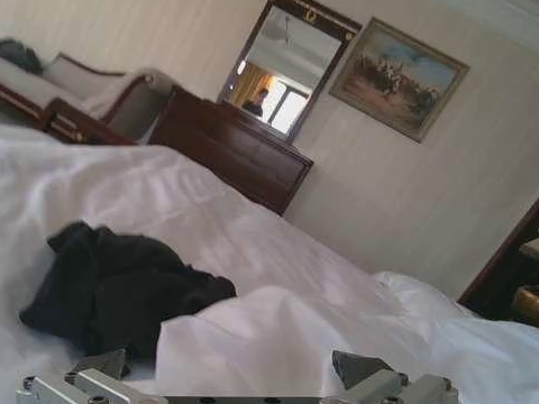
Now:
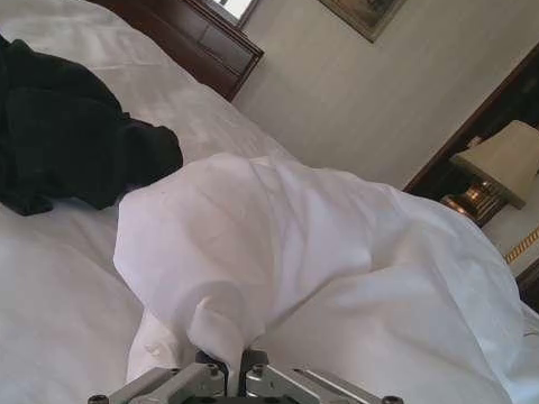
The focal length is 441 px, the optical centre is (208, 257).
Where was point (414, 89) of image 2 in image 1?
[469, 181]
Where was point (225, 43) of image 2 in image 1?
[276, 157]
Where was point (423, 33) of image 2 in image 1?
[470, 129]
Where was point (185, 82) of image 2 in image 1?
[240, 208]
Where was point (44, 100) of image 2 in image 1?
[124, 286]
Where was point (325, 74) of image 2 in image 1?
[375, 175]
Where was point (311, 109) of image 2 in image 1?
[365, 208]
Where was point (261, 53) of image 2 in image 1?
[311, 163]
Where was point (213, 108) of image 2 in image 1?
[267, 231]
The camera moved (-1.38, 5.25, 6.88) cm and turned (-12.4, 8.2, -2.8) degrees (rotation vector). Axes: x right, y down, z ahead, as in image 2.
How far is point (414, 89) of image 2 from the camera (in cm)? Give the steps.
In image 1: (469, 181)
Lens distortion: small
Corrected for the turn = (469, 181) rotated by (12.4, -8.2, 2.8) degrees = (407, 98)
Shift in y = 98 - 89 = 9 px, too small to triangulate
Depth ≈ 334.8 cm
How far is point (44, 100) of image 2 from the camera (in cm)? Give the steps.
In image 1: (124, 286)
Lens distortion: small
Corrected for the turn = (124, 286) rotated by (12.4, -8.2, 2.8) degrees = (56, 183)
Shift in y = 183 - 100 = 83 px
Pixels from centre = 183 - 257 = -74 px
Depth = (focal length × move down - pixels from centre × move ahead) / shift = (441 × 5.25 - (-74) × 6.88) / 83 = (2315.25 - (-509.12)) / 83 = 2824.37 / 83 = 34.0 cm
